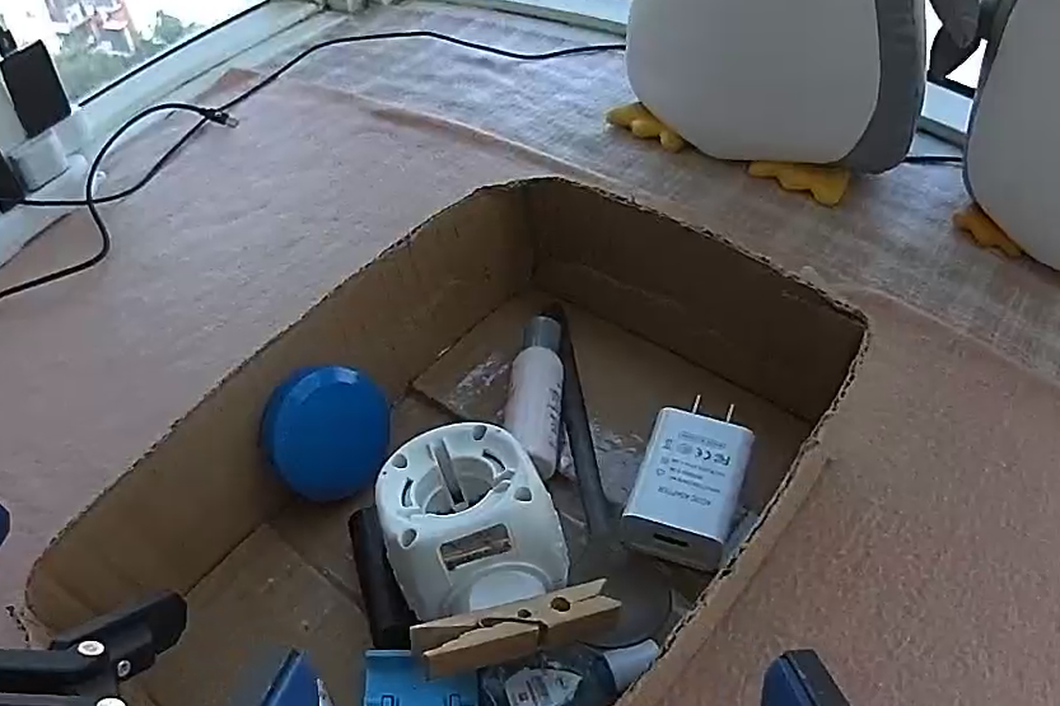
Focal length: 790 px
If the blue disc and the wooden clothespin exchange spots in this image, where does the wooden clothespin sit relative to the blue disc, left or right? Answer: Left
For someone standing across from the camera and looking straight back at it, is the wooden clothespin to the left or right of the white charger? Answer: Right
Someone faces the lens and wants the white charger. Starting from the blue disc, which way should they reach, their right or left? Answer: Left
